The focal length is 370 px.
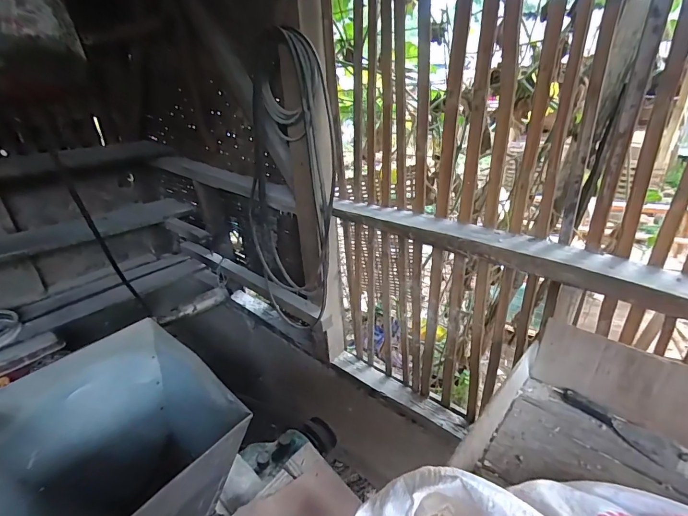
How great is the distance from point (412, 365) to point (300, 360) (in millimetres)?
519

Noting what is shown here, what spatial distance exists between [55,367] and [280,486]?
35.2 centimetres

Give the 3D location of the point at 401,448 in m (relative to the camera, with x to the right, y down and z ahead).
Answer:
(0.195, 0.648, 1.264)

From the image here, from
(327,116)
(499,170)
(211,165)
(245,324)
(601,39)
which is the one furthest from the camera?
(245,324)

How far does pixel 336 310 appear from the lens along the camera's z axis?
4.232ft

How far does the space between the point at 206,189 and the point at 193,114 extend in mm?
280

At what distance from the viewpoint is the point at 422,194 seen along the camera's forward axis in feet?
3.068

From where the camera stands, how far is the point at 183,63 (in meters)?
1.214

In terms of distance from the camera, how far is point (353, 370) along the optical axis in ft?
4.504

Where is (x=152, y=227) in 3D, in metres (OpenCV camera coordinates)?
(-1.000, -0.162, 1.945)

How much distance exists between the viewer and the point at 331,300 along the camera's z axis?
1.235 metres

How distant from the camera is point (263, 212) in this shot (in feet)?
3.941

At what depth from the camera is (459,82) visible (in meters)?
0.771

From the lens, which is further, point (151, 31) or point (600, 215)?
point (151, 31)

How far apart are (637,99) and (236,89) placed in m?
1.017

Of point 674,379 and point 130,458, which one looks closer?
point 130,458

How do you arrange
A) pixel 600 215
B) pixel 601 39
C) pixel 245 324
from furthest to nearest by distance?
pixel 245 324 > pixel 600 215 > pixel 601 39

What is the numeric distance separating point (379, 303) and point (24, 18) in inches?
40.42

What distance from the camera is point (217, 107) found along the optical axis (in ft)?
4.178

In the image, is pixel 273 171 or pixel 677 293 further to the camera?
pixel 273 171

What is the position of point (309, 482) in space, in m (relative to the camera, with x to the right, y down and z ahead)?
(-0.052, 0.339, 0.561)

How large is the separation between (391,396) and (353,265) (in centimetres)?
46.5

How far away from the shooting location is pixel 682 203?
0.627 metres
